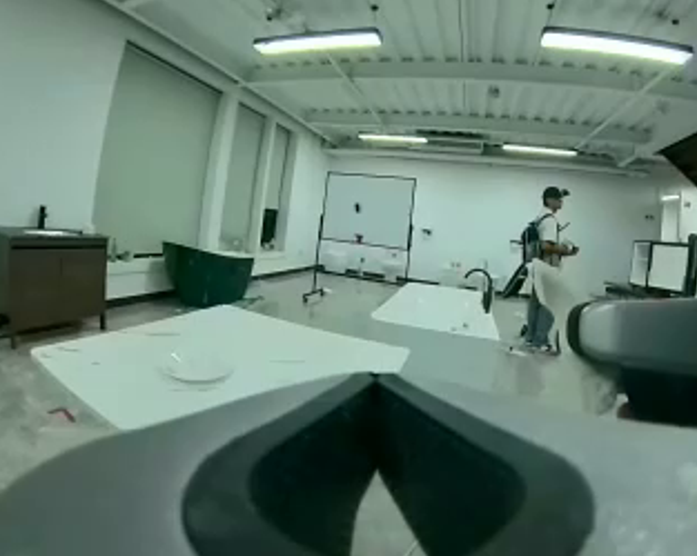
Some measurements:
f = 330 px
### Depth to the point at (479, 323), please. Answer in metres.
2.041 metres.

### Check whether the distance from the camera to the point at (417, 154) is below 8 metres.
Yes.

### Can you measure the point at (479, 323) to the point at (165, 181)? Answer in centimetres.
Roughly 350.6 centimetres.

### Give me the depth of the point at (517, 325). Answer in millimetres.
Maybe 3858 millimetres.

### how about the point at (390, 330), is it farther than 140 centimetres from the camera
Yes.

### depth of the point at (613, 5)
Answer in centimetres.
Roughly 146.9 centimetres from the viewpoint.

